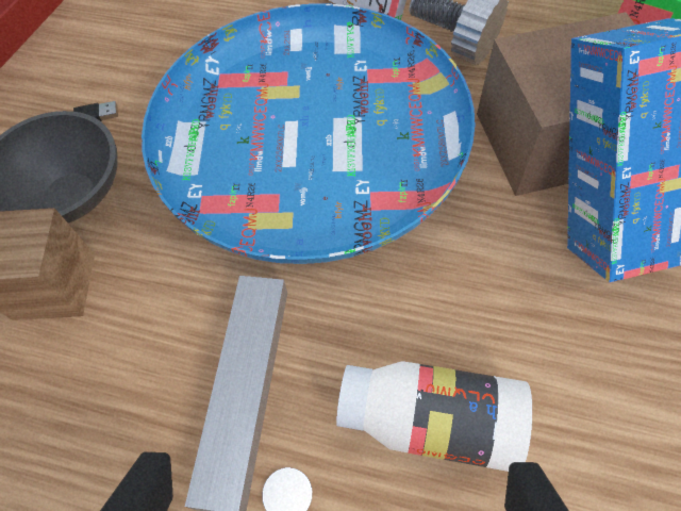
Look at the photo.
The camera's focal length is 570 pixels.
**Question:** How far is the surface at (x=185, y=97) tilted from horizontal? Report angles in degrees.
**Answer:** 35 degrees.

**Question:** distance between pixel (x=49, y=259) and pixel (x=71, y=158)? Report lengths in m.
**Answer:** 0.109 metres.

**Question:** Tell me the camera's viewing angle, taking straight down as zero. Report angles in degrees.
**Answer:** 29 degrees.

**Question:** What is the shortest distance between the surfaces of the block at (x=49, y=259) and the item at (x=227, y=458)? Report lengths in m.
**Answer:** 0.091 metres.

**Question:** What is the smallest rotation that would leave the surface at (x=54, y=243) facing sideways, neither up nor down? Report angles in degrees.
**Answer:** 0 degrees.

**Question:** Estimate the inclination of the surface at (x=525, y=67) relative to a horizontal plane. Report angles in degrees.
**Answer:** 0 degrees.

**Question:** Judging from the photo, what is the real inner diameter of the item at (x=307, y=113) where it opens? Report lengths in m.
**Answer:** 0.210 metres.

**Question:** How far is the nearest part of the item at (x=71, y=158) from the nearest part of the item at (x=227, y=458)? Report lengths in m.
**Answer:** 0.100 metres.

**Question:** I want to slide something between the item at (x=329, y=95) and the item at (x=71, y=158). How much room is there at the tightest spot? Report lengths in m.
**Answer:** 0.015 metres.

